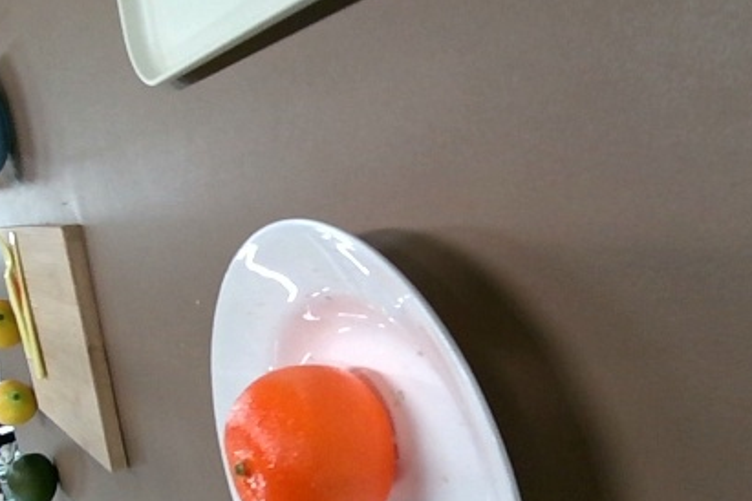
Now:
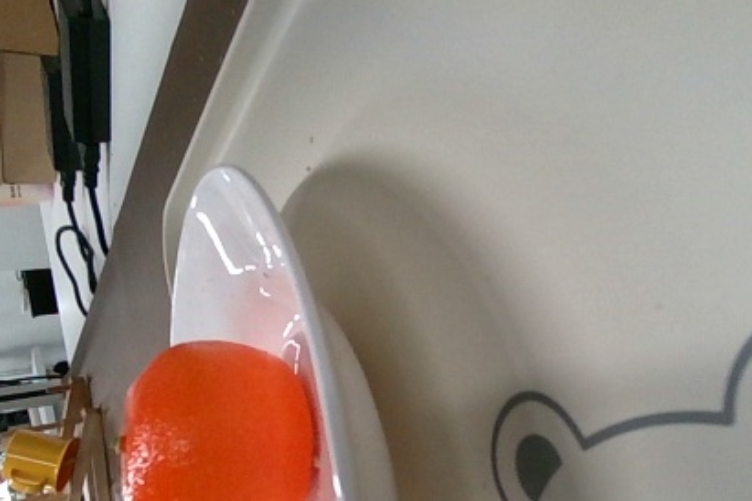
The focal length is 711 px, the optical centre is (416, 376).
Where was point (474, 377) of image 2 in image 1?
out of view
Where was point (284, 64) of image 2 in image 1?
out of view
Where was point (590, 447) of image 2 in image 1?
out of view
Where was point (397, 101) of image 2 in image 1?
out of view
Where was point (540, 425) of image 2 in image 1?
out of view
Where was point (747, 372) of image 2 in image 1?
out of view
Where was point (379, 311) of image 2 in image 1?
out of view
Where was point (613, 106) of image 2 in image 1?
out of view
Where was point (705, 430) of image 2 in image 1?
out of view
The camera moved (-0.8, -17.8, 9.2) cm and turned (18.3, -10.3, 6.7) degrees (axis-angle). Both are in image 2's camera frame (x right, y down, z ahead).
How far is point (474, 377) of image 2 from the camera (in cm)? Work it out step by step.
Match in image 1: out of view, so can't triangulate
Depth by eye ≈ 18.1 cm
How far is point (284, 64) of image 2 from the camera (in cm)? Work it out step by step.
Match in image 1: out of view, so can't triangulate
Depth by eye ≈ 25.0 cm
